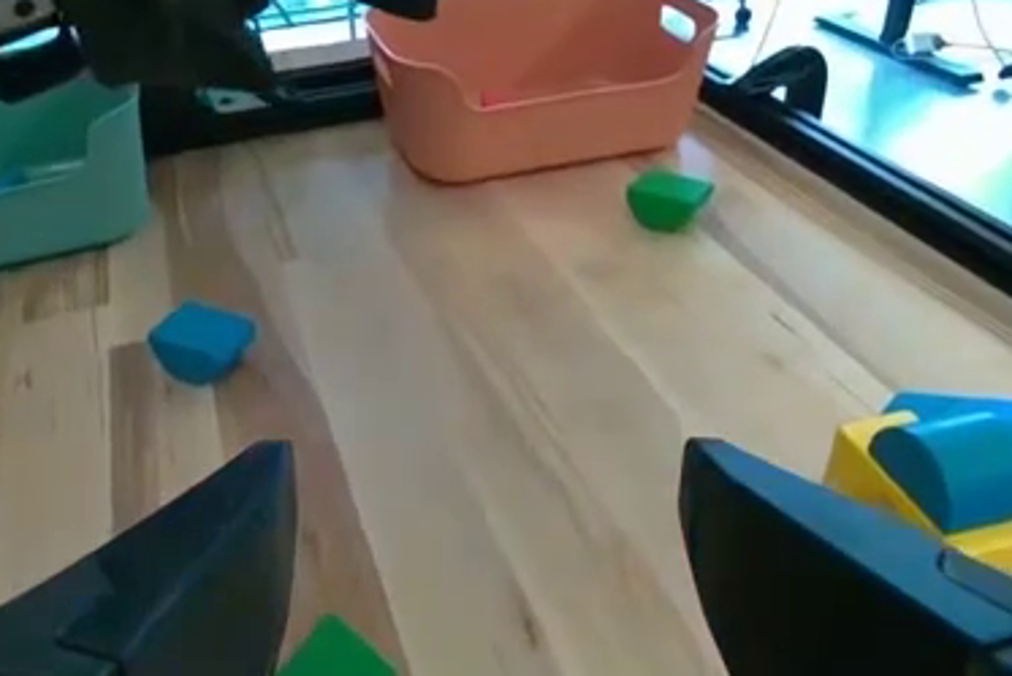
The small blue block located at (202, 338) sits 38 cm from the camera.
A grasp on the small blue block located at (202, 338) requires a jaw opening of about 4 cm.
